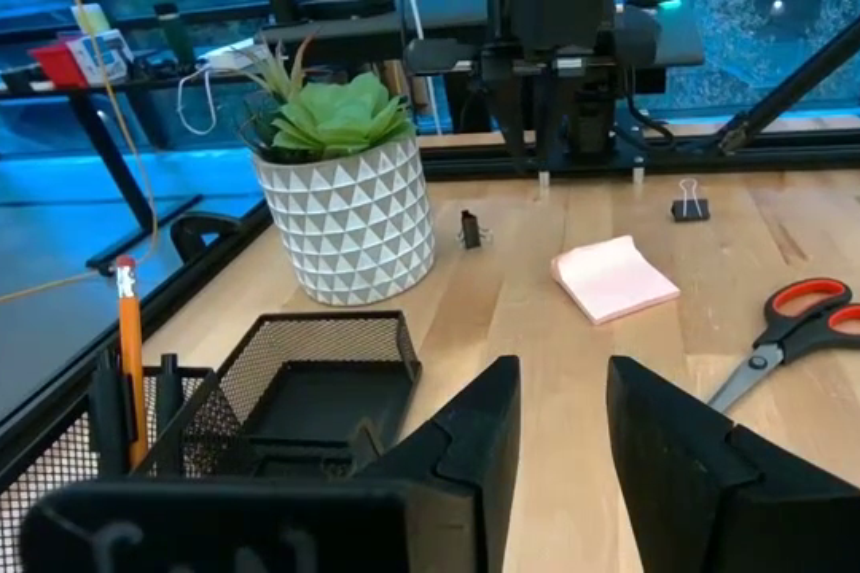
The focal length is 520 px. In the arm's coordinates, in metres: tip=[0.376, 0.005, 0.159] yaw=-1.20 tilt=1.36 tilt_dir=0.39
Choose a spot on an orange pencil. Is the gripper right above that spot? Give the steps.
Orange pencil: pixel (131, 358)
Going straight down, the gripper lands: below the image
Error right in the image ≈ -0.180 m
Error up in the image ≈ 0.092 m
Image right, in the arm's axes = (cos(yaw), sin(yaw)) = (cos(-1.20), sin(-1.20)) = (0.362, -0.932)
Image up, in the arm's axes = (-sin(yaw), cos(yaw)) = (0.932, 0.362)
Move = error right × image right + error up × image up = -0.180 × (0.362, -0.932) + 0.092 × (0.932, 0.362) = (0.021, 0.201) m
Target = tip + move = (0.376, 0.005) + (0.021, 0.201) = (0.397, 0.206) m
Length of the move = √(0.021² + 0.201²) = 0.202 m
Lined up (within 0.02 m)? 0.202 ≥ 0.02, so no
